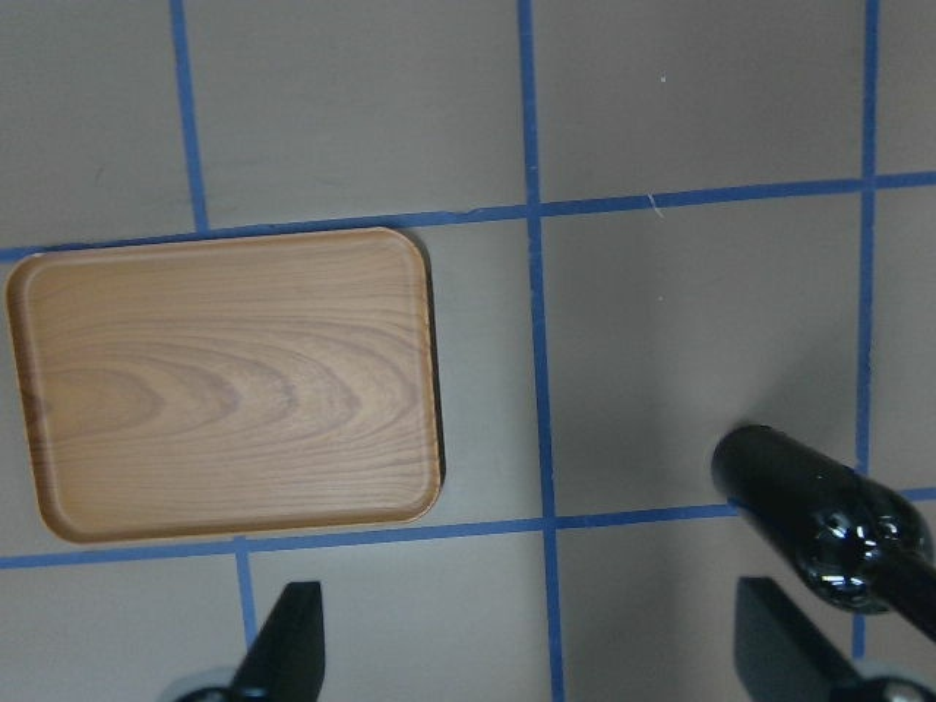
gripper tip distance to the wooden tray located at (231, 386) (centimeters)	40.6
